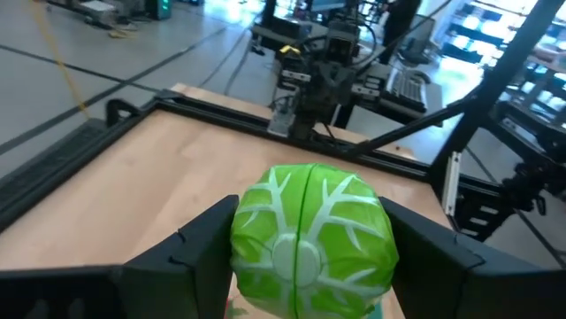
1. Is the camera closer to the point at (256, 248) than to the point at (78, 105)? (Y/N)
Y
2. Which one's nearer, the point at (378, 210) or the point at (43, 84)?
The point at (378, 210) is nearer the lens.
3. Measure the straight-line distance from the point at (104, 36) to the point at (256, 248).
Close to 151.6 in.
